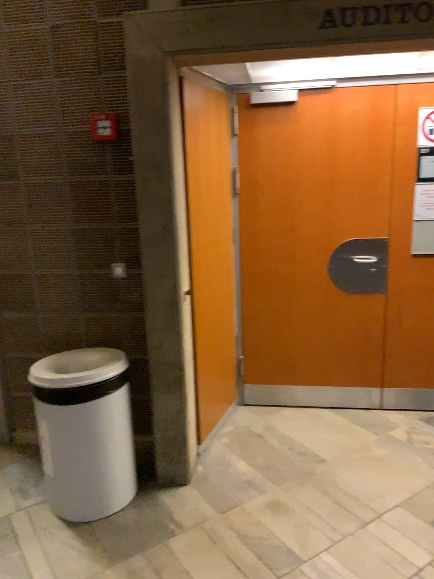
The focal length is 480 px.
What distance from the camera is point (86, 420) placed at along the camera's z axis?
86.0 inches

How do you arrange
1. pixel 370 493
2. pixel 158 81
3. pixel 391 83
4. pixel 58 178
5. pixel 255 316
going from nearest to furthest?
1. pixel 158 81
2. pixel 370 493
3. pixel 58 178
4. pixel 391 83
5. pixel 255 316

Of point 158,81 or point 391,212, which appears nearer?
point 158,81

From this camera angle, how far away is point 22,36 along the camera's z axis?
8.11 ft

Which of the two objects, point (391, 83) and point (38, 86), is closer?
point (38, 86)

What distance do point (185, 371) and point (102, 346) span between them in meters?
0.55

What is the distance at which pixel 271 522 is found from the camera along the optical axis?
7.32 ft

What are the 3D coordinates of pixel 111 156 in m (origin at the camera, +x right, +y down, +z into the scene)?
(-0.55, -0.67, 2.55)

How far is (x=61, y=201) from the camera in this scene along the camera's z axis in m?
2.64

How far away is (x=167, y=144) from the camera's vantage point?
2.15 m

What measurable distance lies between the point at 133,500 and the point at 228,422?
3.00 ft

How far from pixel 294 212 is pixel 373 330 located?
3.05ft

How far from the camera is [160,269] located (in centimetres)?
229

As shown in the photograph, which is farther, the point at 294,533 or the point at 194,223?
the point at 194,223

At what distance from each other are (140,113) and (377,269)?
1.70 metres

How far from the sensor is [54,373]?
2219 mm

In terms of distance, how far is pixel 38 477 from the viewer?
265cm

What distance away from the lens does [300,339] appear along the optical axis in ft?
10.6

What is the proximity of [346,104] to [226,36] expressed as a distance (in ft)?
3.65

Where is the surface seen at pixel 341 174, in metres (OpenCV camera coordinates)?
(0.77, -0.67, 2.95)

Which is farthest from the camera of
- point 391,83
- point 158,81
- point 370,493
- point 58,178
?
point 391,83

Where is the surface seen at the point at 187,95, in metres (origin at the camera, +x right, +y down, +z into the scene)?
(-0.15, -0.96, 2.47)

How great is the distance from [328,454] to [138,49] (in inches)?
91.2
